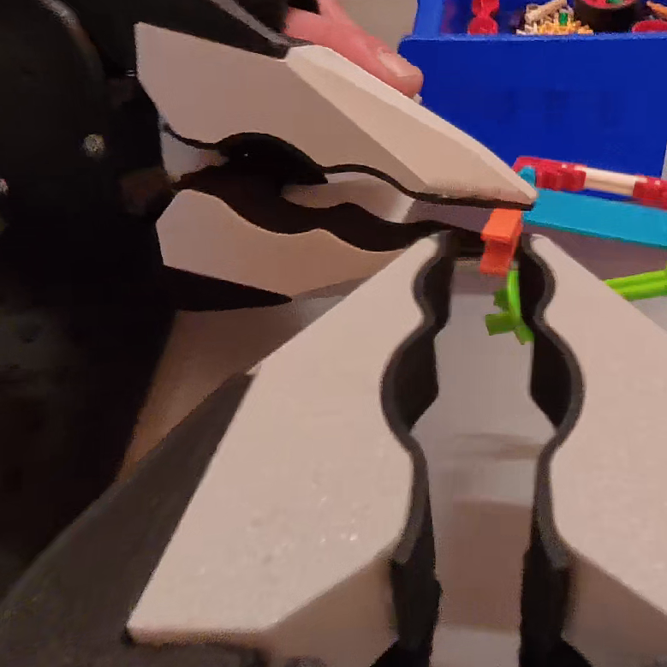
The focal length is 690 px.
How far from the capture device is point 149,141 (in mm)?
204

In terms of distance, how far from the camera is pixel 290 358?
3.95 inches

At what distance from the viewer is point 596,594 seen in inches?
2.60

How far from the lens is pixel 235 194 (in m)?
0.190
